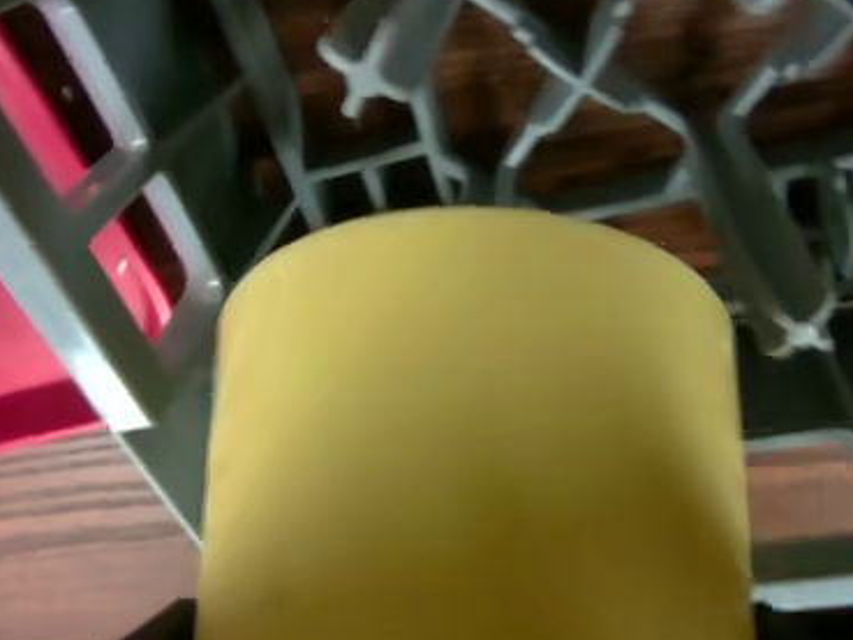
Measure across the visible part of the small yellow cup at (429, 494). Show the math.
Real size ≈ 6.0 cm
Edge pixels: (206, 494), (745, 494)
Apparent size = 745 - 206 = 539 px
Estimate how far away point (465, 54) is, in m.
0.17
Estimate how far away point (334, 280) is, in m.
0.07
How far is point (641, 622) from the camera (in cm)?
6.9
